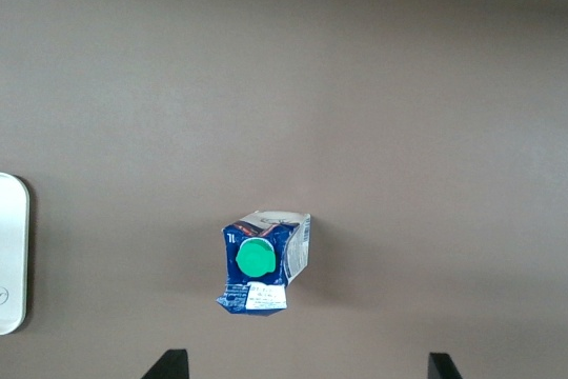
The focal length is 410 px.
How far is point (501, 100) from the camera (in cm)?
52.8
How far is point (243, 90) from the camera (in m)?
0.53
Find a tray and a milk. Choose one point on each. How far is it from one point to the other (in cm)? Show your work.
Tray: at (8, 255), depth ≈ 54.0 cm
Milk: at (259, 263), depth ≈ 34.6 cm
Offset across the image ≈ 37.5 cm
Depth offset = 54.0 - 34.6 = 19.4 cm
Total distance = sqrt(offset across the image^2 + depth offset^2) = sqrt(37.5^2 + 19.4^2) = 42.2 cm
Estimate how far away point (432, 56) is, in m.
0.52
